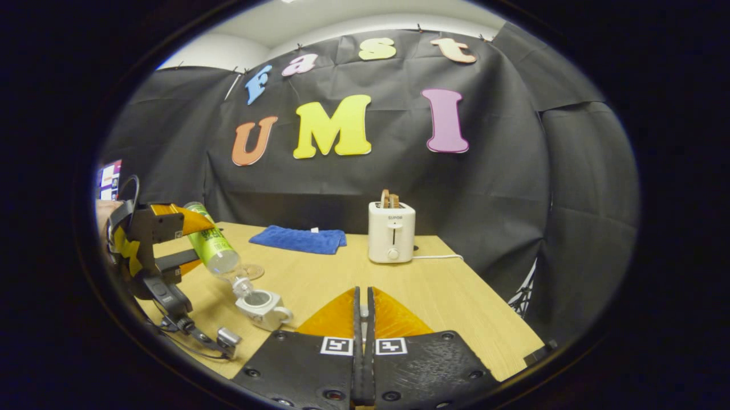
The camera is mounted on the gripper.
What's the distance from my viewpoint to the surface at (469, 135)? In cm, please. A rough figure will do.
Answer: 54 centimetres
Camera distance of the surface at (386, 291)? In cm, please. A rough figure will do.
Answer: 37 centimetres
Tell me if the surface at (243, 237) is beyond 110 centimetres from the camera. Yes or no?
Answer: no
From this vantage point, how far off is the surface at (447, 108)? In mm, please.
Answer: 514 millimetres
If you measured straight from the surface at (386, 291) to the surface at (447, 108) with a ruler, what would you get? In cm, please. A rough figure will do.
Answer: 71 centimetres
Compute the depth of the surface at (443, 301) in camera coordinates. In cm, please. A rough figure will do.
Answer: 31 centimetres
